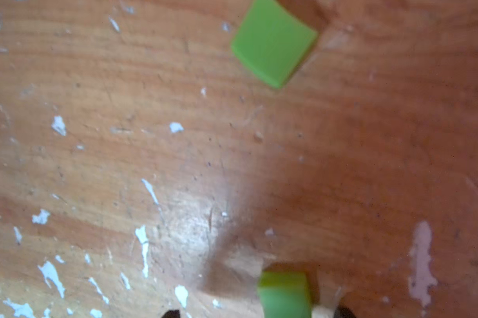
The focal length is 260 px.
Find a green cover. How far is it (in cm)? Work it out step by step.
Location: (272, 42)
Edge pixels: (243, 20), (300, 61)
Size in the image = √((300 - 243)² + (61 - 20)²) = 70 px
Actual size ≈ 1.8 cm
Distance from the camera = focal length × actual size / size in the image = 260 × 1.8 / 70 = 6.7 cm
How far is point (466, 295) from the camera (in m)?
0.08
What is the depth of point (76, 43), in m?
0.09
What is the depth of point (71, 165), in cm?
10.7
